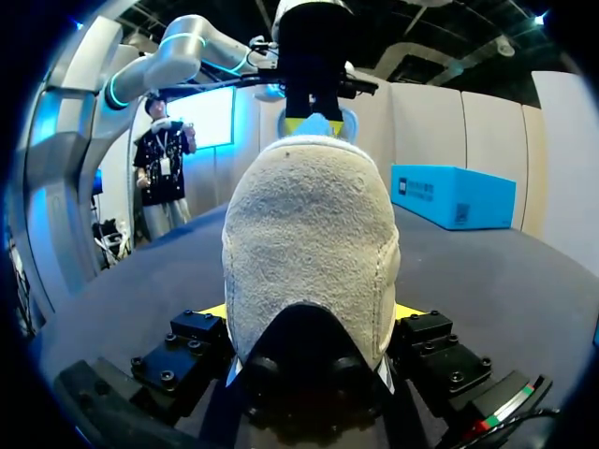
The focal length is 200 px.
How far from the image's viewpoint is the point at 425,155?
1.645 meters

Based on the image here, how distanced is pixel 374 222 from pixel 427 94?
2261 millimetres

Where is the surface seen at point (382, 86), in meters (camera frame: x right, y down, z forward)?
(0.712, -1.463, 1.519)

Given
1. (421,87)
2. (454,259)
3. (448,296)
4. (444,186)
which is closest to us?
(448,296)

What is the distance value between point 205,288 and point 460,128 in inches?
91.37

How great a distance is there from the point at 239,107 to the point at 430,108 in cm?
198.7

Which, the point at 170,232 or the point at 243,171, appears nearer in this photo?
the point at 170,232

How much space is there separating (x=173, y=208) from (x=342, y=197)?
160.9 cm

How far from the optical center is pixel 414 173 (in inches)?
19.79

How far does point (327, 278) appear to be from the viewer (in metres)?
0.063

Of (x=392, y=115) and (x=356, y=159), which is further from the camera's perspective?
(x=392, y=115)

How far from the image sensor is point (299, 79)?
0.140 meters

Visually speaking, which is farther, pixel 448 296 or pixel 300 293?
pixel 448 296

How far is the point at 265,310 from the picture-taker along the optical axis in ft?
0.204

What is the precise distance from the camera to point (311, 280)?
6.3 cm

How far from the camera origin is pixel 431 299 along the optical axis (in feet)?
0.527

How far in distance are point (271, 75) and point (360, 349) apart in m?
0.208

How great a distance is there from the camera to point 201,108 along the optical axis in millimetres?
1525

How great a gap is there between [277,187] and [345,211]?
0.082 feet

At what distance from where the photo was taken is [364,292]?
0.064 meters

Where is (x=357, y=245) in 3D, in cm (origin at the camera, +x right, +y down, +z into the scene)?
(1.5, 0.5, 6.6)

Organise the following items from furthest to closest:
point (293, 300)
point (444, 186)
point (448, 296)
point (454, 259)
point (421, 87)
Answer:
point (421, 87) → point (444, 186) → point (454, 259) → point (448, 296) → point (293, 300)

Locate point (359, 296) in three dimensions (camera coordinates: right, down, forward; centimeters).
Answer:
(1.6, 2.3, 6.4)
